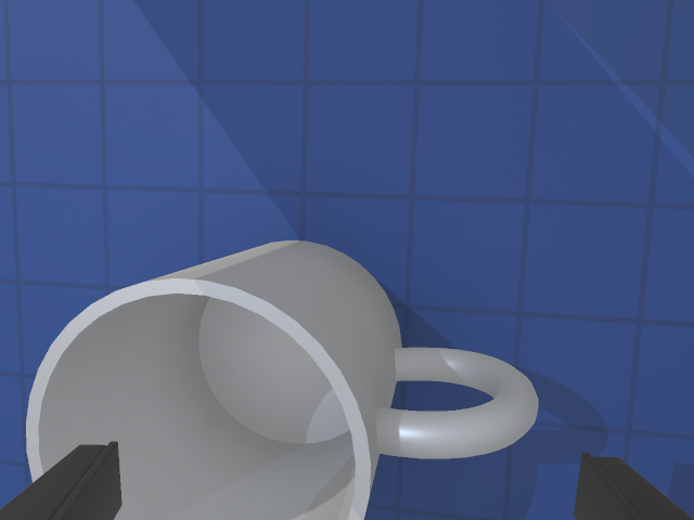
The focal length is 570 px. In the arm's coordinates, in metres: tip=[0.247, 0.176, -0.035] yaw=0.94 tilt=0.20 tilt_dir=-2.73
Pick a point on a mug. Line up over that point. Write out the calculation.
Mug: pixel (255, 392)
Spot straight below the gripper: (356, 458)
Gap right in the image: about -0.048 m
Gap up in the image: about -0.020 m (measured in the arm's xy plane; from this camera angle, the point appears above the landing spot)
Image right, in the arm's axes = (cos(yaw), sin(yaw)) = (cos(0.94), sin(0.94)) = (0.590, 0.808)
Image up, in the arm's axes = (-sin(yaw), cos(yaw)) = (-0.808, 0.590)
Move = gap right * image right + gap up * image up = -0.048 * (0.590, 0.808) + (-0.020) * (-0.808, 0.590) = (-0.012, -0.051) m
New position = tip + move = (0.247, 0.176) + (-0.012, -0.051) = (0.235, 0.125) m
Distance to move = sqrt((-0.012)^2 + (-0.051)^2) = 0.052 m
Already lined up (within 0.02 m)? 0.052 >= 0.02, so no
